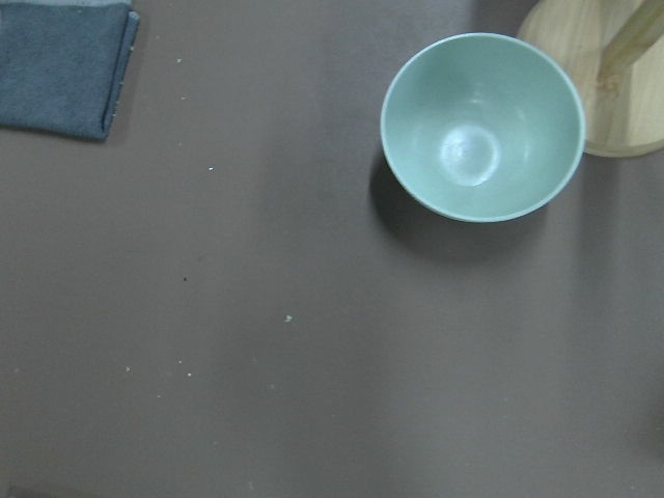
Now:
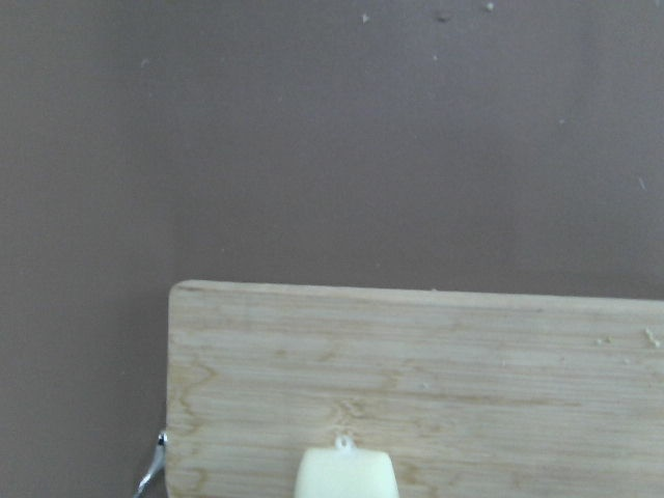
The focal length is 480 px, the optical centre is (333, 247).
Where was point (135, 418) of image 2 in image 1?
out of view
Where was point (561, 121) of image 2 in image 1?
[216, 443]
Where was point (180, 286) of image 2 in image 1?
out of view
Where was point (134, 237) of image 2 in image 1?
out of view
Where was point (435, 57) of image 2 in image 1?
[158, 396]
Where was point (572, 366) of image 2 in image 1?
out of view
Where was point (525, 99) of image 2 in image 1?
[199, 427]
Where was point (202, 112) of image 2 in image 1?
[37, 403]
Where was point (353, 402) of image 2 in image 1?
out of view
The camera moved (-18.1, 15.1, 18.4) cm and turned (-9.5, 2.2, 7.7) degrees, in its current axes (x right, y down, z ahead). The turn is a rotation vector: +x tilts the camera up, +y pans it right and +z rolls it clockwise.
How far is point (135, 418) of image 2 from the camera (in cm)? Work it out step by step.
Match in image 1: out of view, so can't triangulate
Depth ≈ 21.2 cm
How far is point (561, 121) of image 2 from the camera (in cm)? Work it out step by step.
Match in image 1: (216, 443)
Lens distortion: small
Without the rotation = (216, 443) rotated by (9.5, -2.2, -7.7) degrees = (224, 371)
Parallax in x = 224 - 561 = -337 px
Pixels from centre = 224 - 333 = -109 px
Depth = (focal length × move right - pixels from centre × move ahead) / parallax = (480 × (-18.1) - (-109) × 18.4) / (-337) = (-8688 - (-2005.6)) / (-337) = -6682.4 / (-337) = 19.8 cm
